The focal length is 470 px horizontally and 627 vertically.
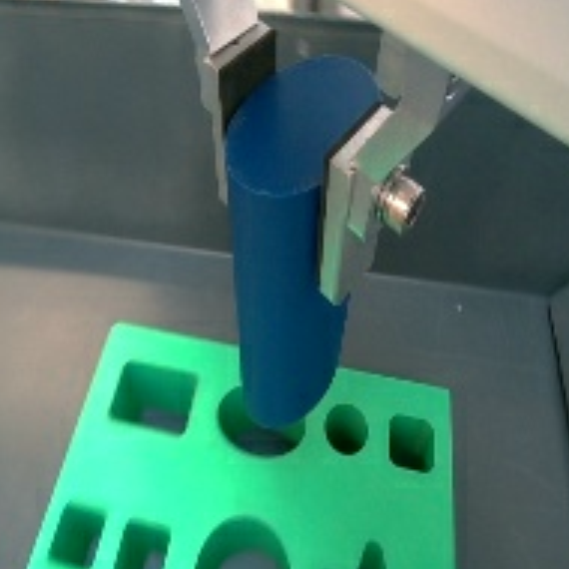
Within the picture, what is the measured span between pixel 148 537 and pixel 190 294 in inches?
6.46

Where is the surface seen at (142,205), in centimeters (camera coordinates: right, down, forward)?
(-12.4, -5.2, 40.7)

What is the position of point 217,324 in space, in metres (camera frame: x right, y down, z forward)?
(-0.056, 0.025, 0.382)

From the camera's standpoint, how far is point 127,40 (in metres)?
0.34

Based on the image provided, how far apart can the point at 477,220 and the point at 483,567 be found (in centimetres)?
19.0

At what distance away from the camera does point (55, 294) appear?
395 mm

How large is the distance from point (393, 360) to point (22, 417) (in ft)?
0.94

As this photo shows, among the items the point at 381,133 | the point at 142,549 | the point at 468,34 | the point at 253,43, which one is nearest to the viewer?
the point at 468,34

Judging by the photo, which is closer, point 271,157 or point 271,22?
point 271,157

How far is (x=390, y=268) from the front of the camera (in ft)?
1.33

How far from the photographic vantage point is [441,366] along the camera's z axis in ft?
1.20

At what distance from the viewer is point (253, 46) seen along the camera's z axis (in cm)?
13.0

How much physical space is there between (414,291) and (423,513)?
17.0 centimetres

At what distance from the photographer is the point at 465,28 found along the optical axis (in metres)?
0.07

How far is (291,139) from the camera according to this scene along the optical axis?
0.13 meters

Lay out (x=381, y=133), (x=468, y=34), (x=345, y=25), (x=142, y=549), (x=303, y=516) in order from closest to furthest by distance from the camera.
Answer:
(x=468, y=34), (x=381, y=133), (x=303, y=516), (x=142, y=549), (x=345, y=25)

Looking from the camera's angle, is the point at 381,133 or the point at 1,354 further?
the point at 1,354

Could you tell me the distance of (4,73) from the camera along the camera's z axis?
0.37m

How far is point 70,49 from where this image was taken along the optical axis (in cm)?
35.1

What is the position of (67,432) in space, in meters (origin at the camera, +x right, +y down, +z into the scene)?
(-0.160, 0.082, 0.334)

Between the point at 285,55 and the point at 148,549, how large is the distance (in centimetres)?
26.9

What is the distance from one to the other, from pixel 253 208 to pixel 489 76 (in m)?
0.07

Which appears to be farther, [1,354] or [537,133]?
[1,354]
